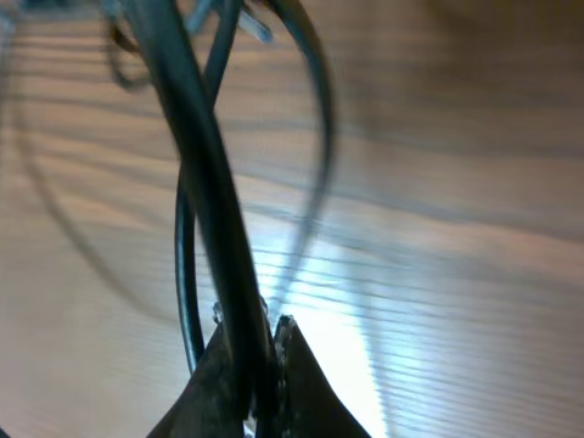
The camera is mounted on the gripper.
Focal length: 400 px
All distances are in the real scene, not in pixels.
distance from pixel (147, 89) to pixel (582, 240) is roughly 7.2in
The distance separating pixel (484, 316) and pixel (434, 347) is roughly 0.9in.
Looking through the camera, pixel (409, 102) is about 6.0in away.
